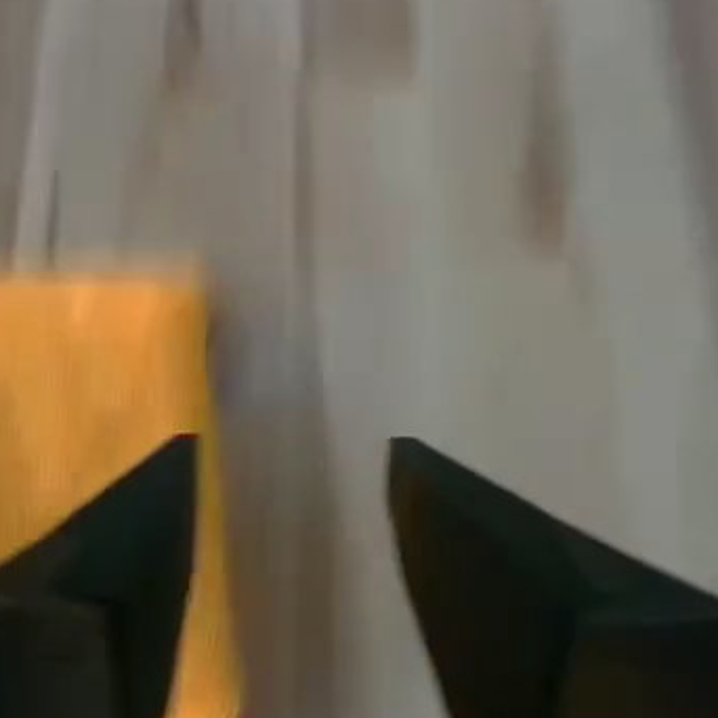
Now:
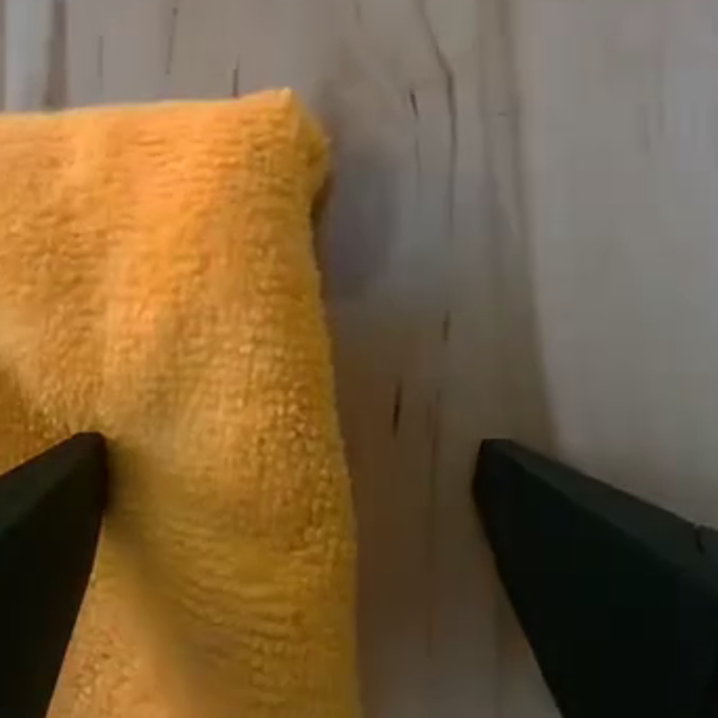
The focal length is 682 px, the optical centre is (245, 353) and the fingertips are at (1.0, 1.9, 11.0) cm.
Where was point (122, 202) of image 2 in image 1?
[101, 339]
